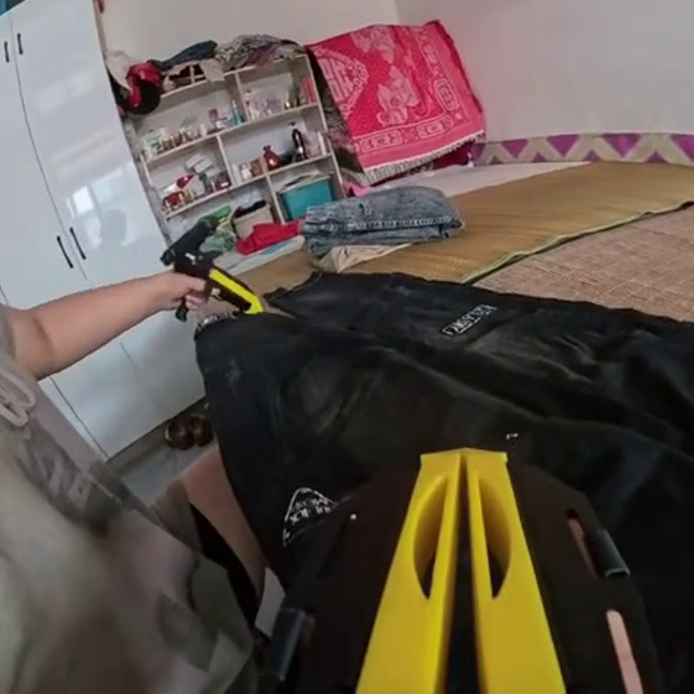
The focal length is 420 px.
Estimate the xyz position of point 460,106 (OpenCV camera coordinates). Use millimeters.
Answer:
(681, -1770, 2789)

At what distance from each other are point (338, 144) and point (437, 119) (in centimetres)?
69.1

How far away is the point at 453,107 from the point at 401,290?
2.632m

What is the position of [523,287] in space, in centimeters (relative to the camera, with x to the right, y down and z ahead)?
(28.1, -10.7, 65.3)

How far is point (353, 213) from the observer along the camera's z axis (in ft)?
3.928

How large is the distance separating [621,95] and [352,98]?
167.9cm

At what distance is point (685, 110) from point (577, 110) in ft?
2.277

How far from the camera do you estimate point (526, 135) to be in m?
2.514

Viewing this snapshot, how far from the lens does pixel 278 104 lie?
2923 millimetres

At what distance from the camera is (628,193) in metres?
1.169

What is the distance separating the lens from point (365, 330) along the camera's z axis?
0.729m

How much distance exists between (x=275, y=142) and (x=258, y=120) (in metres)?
0.213

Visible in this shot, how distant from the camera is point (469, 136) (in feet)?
9.275

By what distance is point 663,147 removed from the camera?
1653mm

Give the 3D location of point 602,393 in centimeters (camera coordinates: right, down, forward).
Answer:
(23.9, 3.4, 34.5)

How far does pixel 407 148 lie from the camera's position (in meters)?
2.812

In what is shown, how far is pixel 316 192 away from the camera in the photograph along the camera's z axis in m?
3.107
